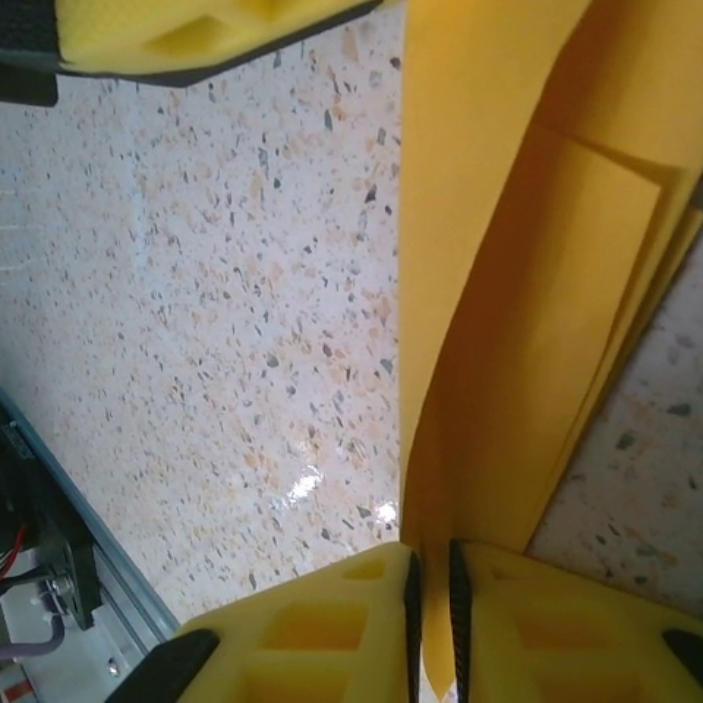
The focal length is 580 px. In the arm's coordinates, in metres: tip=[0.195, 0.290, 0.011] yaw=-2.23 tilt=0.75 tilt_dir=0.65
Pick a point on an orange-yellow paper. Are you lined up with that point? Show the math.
Orange-yellow paper: at (564, 120)
Where the gripper would land, going straight down: (436, 570)
Error right in the image ≈ 0.018 m
Error up in the image ≈ 0.066 m
Image right, in the arm's axes = (cos(yaw), sin(yaw)) = (cos(-2.23), sin(-2.23)) = (-0.612, -0.790)
Image up, in the arm's axes = (-sin(yaw), cos(yaw)) = (0.790, -0.612)
Move = error right × image right + error up × image up = 0.018 × (-0.612, -0.790) + 0.066 × (0.790, -0.612) = (0.041, -0.055) m
Goal = tip + move = (0.195, 0.290) + (0.041, -0.055) = (0.236, 0.235) m
Length of the move = √(0.041² + (-0.055)²) = 0.069 m
Lined up (within 0.02 m)? 0.069 ≥ 0.02, so no
